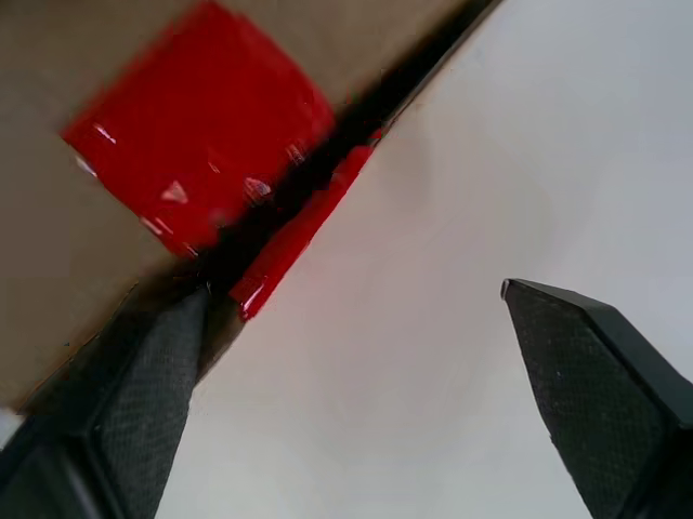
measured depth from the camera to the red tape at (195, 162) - 79 millimeters
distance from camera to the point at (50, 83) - 75 millimeters
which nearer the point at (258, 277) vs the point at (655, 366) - the point at (655, 366)
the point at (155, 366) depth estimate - 69 millimeters
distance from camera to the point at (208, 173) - 80 millimeters
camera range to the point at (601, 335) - 68 millimeters
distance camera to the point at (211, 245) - 82 millimeters
